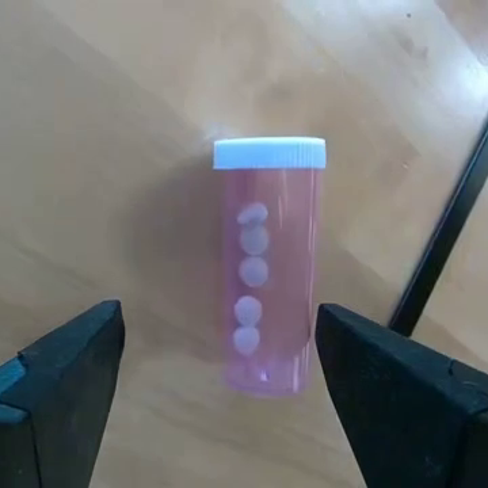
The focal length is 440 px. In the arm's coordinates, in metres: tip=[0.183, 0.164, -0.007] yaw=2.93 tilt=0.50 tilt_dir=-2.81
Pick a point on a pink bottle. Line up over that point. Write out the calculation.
Pink bottle: at (266, 271)
Spot straight below the gripper: (207, 314)
Offset right in the image ≈ 0.010 m
Offset up in the image ≈ 0.012 m
Image right, in the arm's axes = (cos(yaw), sin(yaw)) = (cos(2.93), sin(2.93)) = (-0.978, 0.210)
Image up, in the arm's axes = (-sin(yaw), cos(yaw)) = (-0.210, -0.978)
Move = offset right × image right + offset up × image up = 0.010 × (-0.978, 0.210) + 0.012 × (-0.210, -0.978) = (-0.012, -0.010) m
Target = tip + move = (0.183, 0.164) + (-0.012, -0.010) = (0.171, 0.154) m
Length of the move = √((-0.012)² + (-0.010)²) = 0.016 m
Lined up before the move (within 0.02 m)? 0.016 < 0.02, so yes
